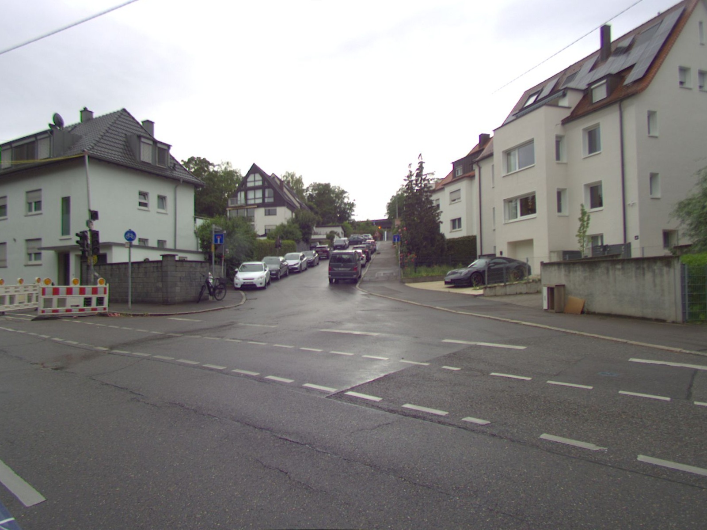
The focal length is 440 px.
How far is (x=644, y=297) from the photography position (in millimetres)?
11526

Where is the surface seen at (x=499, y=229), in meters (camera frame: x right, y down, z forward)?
(9.42, -2.22, 29.46)

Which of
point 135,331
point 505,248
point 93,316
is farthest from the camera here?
point 505,248

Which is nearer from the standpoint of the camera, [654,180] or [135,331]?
[135,331]

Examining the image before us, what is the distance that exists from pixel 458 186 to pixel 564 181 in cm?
2001

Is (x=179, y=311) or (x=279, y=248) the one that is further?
(x=279, y=248)

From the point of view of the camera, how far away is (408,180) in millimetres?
33075

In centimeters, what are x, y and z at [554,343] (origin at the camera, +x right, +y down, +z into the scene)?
(361, 138, 828)

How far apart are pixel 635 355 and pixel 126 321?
515 inches

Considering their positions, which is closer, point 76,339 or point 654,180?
point 76,339

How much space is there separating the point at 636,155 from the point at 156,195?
26.8 meters

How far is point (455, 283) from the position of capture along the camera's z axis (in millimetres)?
21638

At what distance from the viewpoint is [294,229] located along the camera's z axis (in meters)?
49.1

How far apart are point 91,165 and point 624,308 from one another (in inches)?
992

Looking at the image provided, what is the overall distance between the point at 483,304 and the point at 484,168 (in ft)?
64.4

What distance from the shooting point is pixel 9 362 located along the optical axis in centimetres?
711

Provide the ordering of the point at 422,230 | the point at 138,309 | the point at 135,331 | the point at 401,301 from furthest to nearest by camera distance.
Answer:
the point at 422,230
the point at 401,301
the point at 138,309
the point at 135,331

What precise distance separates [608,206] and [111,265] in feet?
83.5

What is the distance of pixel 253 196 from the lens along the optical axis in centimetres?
6917

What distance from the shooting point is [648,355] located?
23.6 feet

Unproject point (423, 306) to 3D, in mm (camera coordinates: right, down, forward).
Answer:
(2474, 1444, 15941)

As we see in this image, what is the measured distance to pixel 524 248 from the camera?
28309 mm

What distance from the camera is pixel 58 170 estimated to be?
24.4 meters
